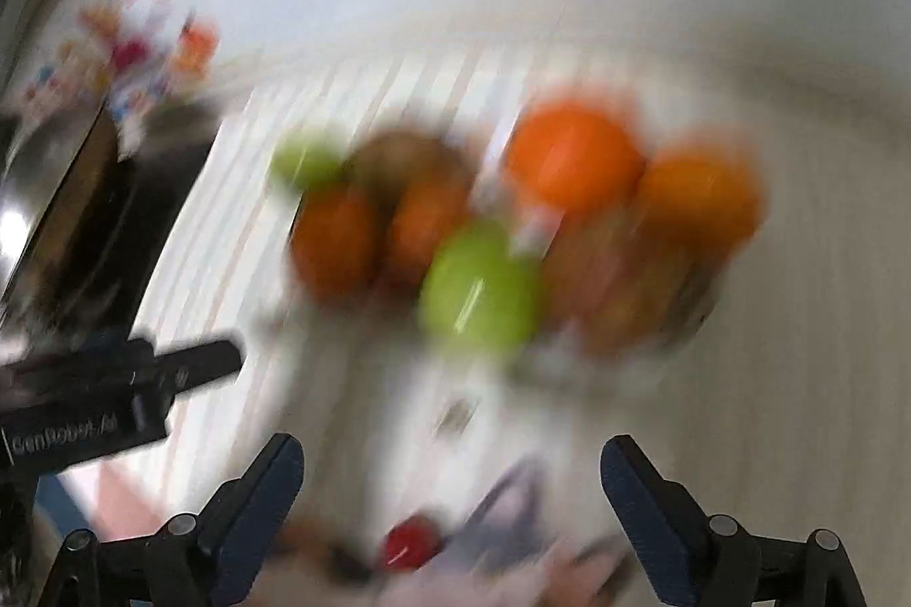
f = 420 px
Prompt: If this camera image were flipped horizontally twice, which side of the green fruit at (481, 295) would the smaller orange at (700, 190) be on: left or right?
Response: right

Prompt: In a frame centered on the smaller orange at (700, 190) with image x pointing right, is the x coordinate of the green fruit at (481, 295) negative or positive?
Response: negative

